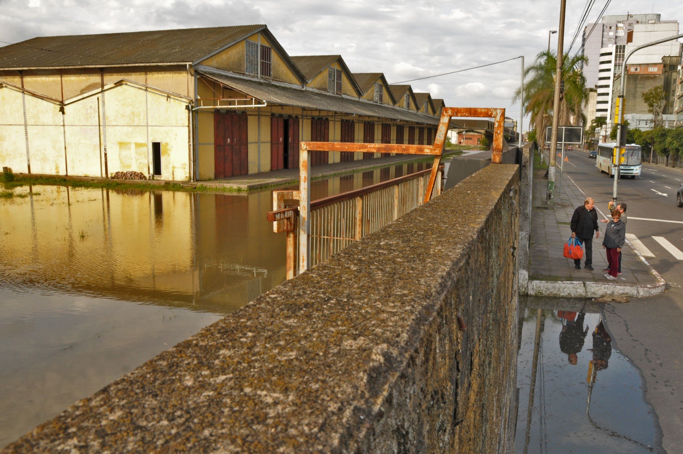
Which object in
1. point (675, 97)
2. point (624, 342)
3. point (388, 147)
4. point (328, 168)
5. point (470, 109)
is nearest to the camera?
point (388, 147)

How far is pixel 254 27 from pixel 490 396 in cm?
2785

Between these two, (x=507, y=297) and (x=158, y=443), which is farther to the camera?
(x=507, y=297)

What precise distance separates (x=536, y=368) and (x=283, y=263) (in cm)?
505

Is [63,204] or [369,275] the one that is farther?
[63,204]

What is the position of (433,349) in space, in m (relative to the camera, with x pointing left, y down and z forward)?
(-0.27, 0.36, 1.64)

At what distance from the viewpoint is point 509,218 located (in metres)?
5.38

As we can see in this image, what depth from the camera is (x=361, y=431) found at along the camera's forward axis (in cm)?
109

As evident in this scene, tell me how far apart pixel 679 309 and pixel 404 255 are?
938cm

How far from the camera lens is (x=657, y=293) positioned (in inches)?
417

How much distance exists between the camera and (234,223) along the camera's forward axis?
1528 centimetres

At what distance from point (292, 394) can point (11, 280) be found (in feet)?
32.2

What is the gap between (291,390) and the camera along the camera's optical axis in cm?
117

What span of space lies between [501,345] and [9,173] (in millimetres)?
28160

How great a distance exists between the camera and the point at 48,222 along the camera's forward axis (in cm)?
1491

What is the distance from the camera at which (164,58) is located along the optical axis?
2430cm

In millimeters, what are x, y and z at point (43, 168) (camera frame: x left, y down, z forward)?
(14617, -2876, 27359)

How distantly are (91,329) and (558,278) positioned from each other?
8.42 metres

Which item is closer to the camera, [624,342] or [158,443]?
[158,443]

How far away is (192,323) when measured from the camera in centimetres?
753

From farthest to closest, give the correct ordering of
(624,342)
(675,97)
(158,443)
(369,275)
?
1. (675,97)
2. (624,342)
3. (369,275)
4. (158,443)

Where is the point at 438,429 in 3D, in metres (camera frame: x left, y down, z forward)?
(-0.30, 0.63, 1.75)

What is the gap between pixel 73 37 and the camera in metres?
33.8
